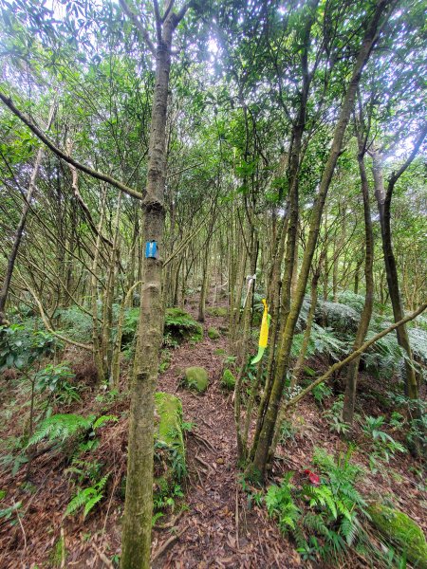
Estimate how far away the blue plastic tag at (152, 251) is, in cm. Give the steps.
Edges: (152, 240), (152, 259)
Actual size ≈ 11.9 cm
Size in the image = 259 − 240 = 19 px
Focal length ≈ 210 px
Distance = focal length × actual size / size in the image = 210 × 11.9 / 19 = 131.5 cm
